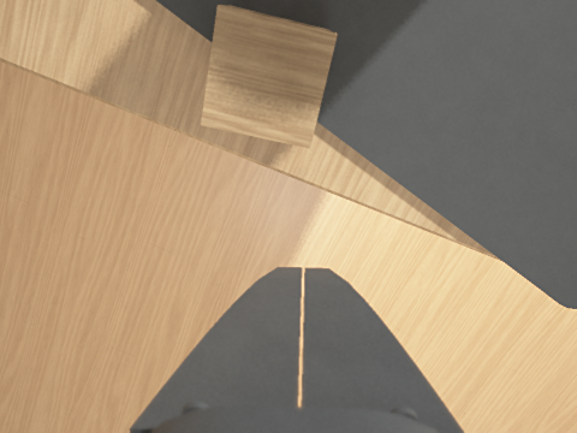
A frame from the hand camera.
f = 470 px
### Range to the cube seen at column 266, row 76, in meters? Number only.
0.154

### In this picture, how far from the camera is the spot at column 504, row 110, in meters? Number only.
0.197

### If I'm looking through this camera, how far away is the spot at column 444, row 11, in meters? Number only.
0.181

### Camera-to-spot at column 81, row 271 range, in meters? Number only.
0.988

